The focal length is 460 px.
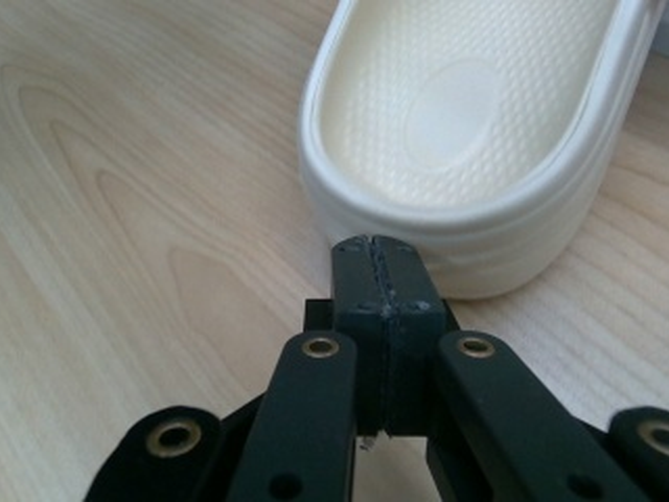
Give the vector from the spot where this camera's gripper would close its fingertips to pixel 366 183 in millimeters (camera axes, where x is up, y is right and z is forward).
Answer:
(24, 0, 8)

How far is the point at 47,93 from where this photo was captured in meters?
0.229

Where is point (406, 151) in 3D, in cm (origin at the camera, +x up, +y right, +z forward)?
(2.7, 2.0, 12.6)

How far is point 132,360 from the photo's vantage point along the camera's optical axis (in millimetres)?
152

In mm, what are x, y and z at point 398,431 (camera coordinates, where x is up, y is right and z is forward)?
(-32, 11, 81)

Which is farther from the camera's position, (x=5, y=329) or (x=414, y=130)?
(x=5, y=329)

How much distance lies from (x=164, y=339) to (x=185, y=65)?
0.136 m

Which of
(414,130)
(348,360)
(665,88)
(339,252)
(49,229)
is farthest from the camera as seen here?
(49,229)

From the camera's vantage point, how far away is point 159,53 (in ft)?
0.741

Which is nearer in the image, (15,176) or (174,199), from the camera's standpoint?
(174,199)

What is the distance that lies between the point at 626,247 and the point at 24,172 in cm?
24.3

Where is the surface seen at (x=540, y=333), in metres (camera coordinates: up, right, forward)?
(-0.024, 0.060, 0.131)

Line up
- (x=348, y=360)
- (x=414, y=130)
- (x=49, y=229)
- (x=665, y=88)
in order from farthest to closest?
(x=49, y=229)
(x=665, y=88)
(x=414, y=130)
(x=348, y=360)

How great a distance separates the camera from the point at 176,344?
152mm

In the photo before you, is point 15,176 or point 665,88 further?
point 15,176

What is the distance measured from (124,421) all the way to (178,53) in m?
0.172

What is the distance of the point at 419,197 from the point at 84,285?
13.1 cm

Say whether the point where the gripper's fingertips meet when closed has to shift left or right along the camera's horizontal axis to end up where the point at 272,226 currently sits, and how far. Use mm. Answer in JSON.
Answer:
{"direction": "left", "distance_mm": 31}

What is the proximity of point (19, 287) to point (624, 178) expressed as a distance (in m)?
0.223

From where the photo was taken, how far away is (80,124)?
0.213 metres

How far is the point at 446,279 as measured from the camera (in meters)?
0.114

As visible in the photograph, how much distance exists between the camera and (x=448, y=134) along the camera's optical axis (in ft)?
0.403

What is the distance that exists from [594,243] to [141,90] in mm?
202

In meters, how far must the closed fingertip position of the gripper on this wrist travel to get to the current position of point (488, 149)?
0.043

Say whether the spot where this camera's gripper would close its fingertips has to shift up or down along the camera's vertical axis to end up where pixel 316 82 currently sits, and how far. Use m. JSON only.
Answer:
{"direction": "up", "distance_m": 0.054}

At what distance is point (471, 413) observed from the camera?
0.200 feet

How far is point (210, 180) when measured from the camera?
0.182 meters
